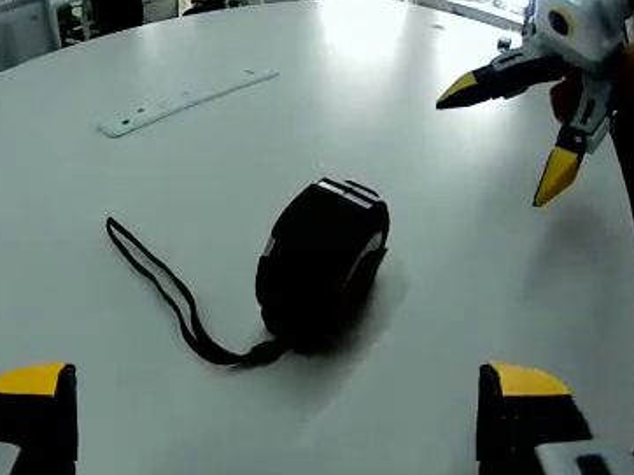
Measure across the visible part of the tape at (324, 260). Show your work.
Physical span ~ 9.6 cm
Edges: (284, 340), (355, 182)
Span in the image = sqrt((355 - 284)**2 + (340 - 182)**2) = 173 px
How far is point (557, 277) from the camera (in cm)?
25.2
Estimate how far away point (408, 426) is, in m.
0.17
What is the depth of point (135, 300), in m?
0.22
